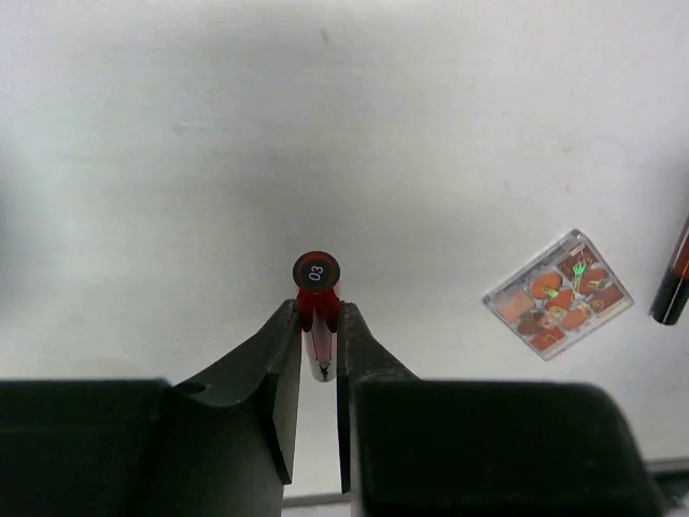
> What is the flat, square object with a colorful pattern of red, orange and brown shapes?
It looks like a small makeup palette.
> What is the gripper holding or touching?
A slim tube with a dark, round end marked 03
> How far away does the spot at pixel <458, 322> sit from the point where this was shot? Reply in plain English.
Roughly 25.8 cm.
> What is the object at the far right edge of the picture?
It is a dark red tube with a black end, which looks like a lip gloss.
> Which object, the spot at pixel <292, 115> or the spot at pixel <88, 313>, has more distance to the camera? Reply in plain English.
Farther: the spot at pixel <88, 313>
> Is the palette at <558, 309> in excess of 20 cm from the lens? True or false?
True.
